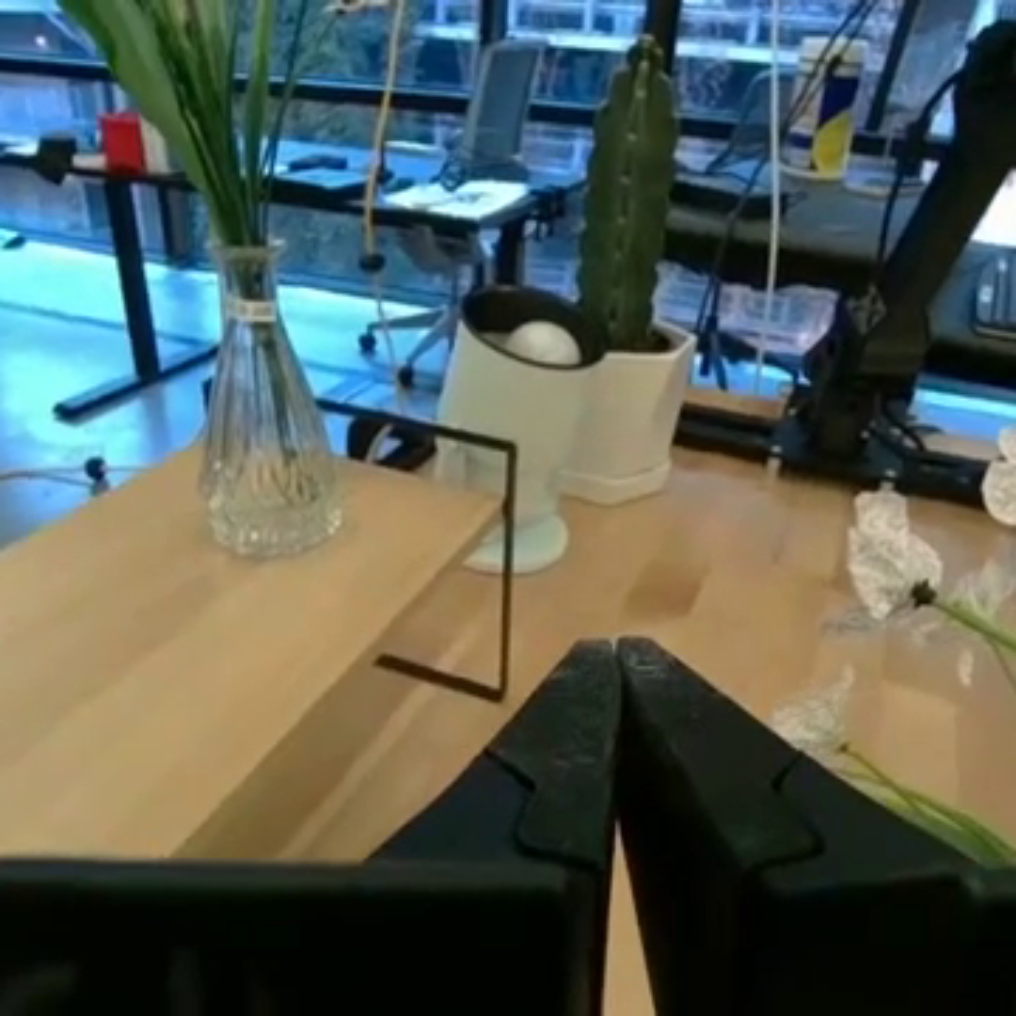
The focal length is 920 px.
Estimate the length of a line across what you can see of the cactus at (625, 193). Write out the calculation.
Real size ≈ 6.6 cm
Edges: (589, 192), (668, 196)
Apparent size = √((668 - 589)² + (196 - 192)²) = 79 px
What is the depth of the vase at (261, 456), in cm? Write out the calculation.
Real size ≈ 12.6 cm
Edges: (220, 295), (287, 554)
Apparent size = √((287 - 220)² + (554 - 295)²) = 268 px
Distance from the camera = focal length · real size / apparent size = 920 · 12.6 / 268 = 43.3 cm
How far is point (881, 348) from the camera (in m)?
0.822
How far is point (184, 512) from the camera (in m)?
0.478
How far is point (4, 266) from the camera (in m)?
4.423
